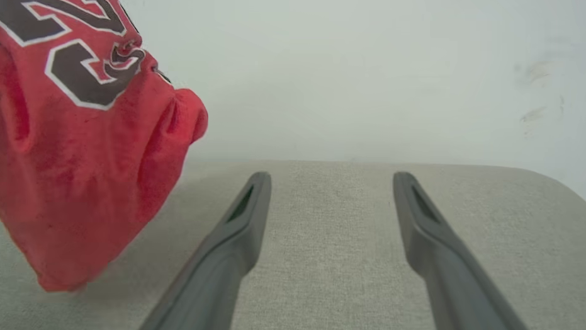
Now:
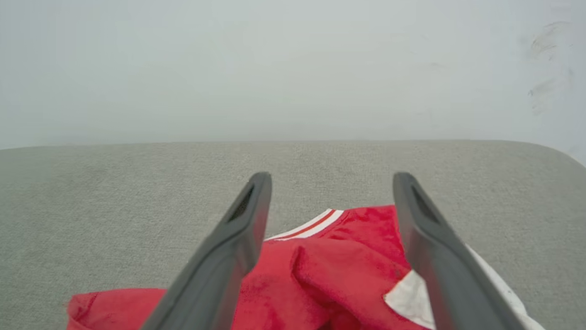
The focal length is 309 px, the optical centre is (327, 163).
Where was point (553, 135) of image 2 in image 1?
[544, 161]
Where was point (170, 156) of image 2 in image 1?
hidden
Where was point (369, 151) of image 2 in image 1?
[366, 174]
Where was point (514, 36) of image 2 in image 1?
[509, 63]
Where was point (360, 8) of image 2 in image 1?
[359, 30]
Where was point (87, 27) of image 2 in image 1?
hidden
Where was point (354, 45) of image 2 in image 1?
[352, 66]
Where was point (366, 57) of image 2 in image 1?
[364, 78]
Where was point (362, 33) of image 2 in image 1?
[361, 54]
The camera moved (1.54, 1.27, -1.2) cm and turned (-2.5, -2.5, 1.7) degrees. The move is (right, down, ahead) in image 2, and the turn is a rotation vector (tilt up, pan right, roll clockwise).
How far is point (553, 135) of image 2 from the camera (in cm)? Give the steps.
In image 1: (544, 161)
Lens distortion: small
Corrected for the turn = (544, 161) rotated by (2.5, 2.5, -1.7) degrees = (565, 140)
Parallax in x = 565 - 553 = 12 px
Pixels from centre = 565 - 327 = 238 px
Depth = (focal length · move right - pixels from centre · move ahead) / parallax = (309 · 1.54 - 238 · (-1.2)) / 12 = (475.86 - (-285.6)) / 12 = 761.46 / 12 = 63.5 cm
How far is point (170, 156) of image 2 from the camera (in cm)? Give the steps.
In image 1: hidden, so can't triangulate
Depth by eye ≈ 46.8 cm
